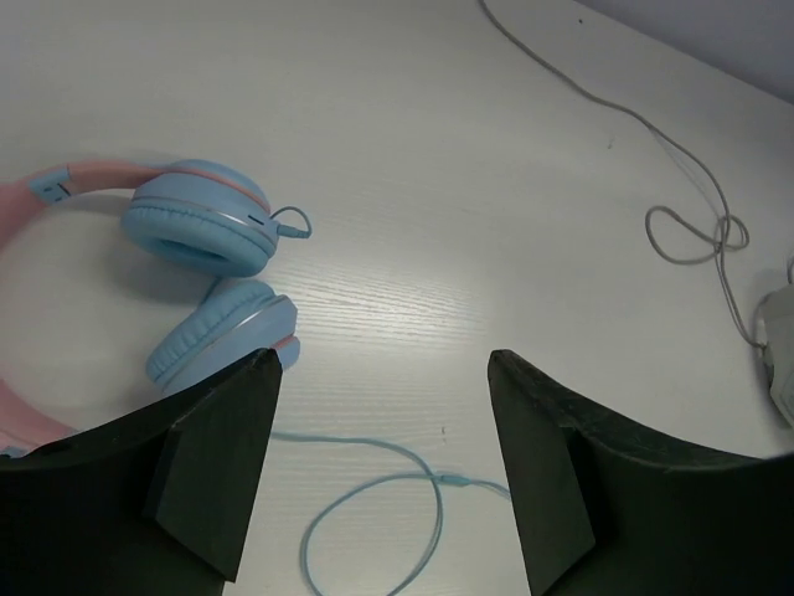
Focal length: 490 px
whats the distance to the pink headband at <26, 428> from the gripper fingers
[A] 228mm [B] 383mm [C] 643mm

[A] 228mm

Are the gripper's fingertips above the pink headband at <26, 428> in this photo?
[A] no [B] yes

[B] yes

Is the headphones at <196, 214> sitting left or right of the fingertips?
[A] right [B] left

[B] left

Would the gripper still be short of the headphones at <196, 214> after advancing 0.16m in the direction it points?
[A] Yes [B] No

[B] No

